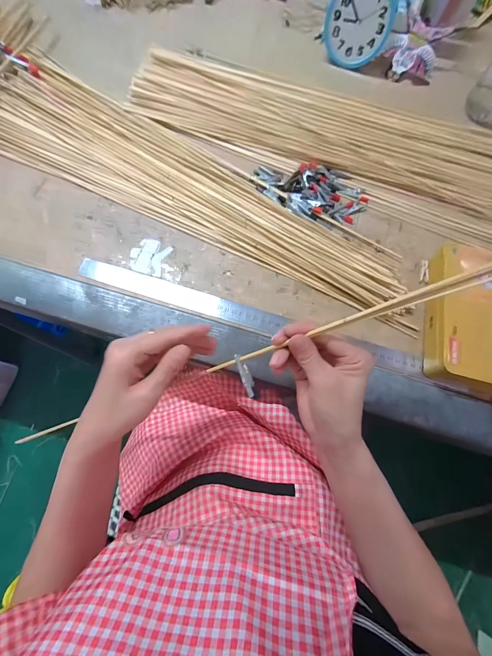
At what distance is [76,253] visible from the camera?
0.388 meters

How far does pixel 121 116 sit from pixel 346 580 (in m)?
0.670

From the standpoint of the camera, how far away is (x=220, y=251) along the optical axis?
0.399 m

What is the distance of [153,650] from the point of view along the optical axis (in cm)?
17.5

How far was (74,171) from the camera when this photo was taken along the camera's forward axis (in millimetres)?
431

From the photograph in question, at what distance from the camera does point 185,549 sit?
230 millimetres

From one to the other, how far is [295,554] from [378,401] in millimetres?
185

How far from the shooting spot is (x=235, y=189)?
0.411 m

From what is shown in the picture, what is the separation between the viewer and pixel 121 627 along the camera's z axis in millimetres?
185

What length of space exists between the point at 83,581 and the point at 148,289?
29.8cm

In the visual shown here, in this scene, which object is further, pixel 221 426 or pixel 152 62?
pixel 152 62

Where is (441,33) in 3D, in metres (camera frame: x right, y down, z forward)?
(0.362, -0.548, 0.514)

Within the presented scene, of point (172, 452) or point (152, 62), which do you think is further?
point (152, 62)

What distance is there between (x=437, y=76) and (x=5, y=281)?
0.843m

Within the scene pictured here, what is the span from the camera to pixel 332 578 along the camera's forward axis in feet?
0.734

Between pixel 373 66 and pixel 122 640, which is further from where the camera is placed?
pixel 373 66

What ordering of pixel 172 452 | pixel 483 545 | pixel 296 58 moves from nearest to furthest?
pixel 172 452, pixel 296 58, pixel 483 545

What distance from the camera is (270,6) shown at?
604 millimetres

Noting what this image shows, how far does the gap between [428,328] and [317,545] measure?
284mm

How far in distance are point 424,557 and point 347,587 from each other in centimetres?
11.8

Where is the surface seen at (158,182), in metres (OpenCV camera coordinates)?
(-0.133, -0.220, 0.418)

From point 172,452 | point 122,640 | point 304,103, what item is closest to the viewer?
point 122,640

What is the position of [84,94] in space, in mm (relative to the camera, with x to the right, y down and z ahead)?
(-277, -400, 474)
